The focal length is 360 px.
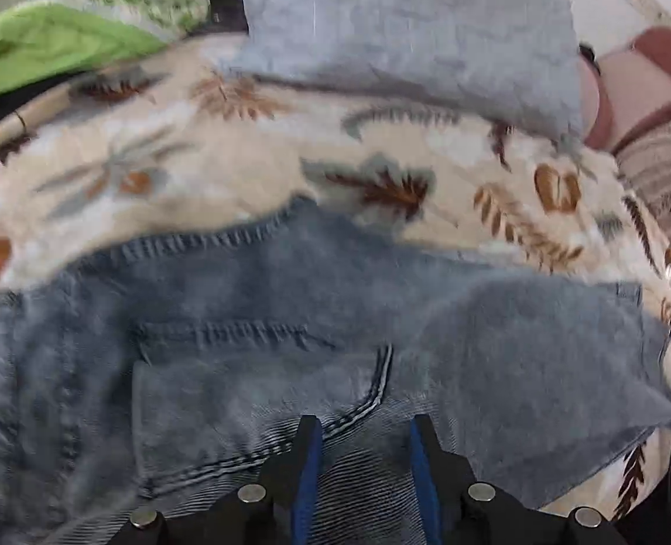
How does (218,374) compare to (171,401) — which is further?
(218,374)

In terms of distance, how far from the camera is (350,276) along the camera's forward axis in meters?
0.232

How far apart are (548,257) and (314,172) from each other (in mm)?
272

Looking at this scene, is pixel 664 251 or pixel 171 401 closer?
pixel 171 401

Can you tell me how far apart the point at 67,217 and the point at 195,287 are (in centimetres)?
16.4

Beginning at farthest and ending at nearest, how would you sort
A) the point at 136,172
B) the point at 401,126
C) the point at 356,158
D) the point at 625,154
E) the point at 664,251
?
the point at 625,154
the point at 664,251
the point at 401,126
the point at 356,158
the point at 136,172

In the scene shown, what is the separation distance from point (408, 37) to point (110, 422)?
544 millimetres

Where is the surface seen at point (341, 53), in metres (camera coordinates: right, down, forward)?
(0.002, -0.293, 0.413)

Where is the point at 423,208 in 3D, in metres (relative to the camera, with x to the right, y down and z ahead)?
(0.085, -0.064, 0.343)

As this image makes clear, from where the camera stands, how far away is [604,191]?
0.563 m

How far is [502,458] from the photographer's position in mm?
178

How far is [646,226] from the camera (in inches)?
21.04

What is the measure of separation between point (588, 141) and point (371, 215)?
78.4 cm

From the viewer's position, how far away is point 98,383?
13.5 centimetres

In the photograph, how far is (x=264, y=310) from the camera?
8.06 inches

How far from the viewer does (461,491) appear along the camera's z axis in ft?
0.237

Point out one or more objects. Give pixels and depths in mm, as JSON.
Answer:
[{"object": "leaf-print blanket", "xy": [247, 124], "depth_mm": 360}]

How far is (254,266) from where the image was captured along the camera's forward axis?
0.723 feet
